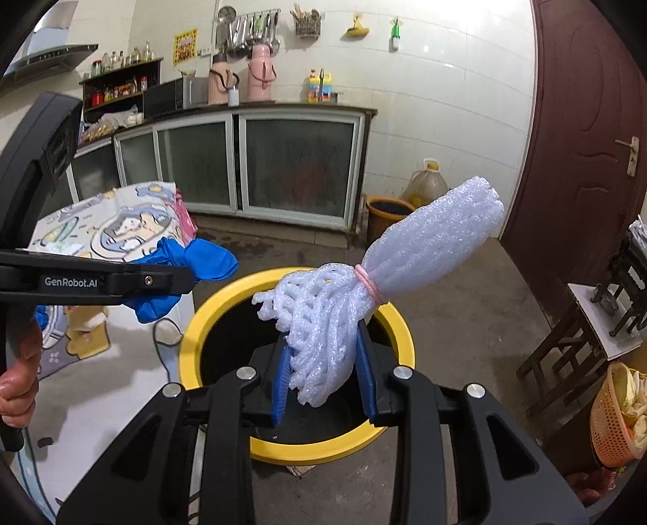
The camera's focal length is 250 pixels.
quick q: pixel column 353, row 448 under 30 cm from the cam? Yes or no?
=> yes
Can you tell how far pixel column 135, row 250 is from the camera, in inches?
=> Looks like 12 in.
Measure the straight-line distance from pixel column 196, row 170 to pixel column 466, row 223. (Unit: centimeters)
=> It's about 149 cm.
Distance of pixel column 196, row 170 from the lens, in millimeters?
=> Looks like 1241 mm.
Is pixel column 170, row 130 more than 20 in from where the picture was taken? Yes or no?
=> yes
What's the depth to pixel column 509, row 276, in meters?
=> Close to 1.24 m.
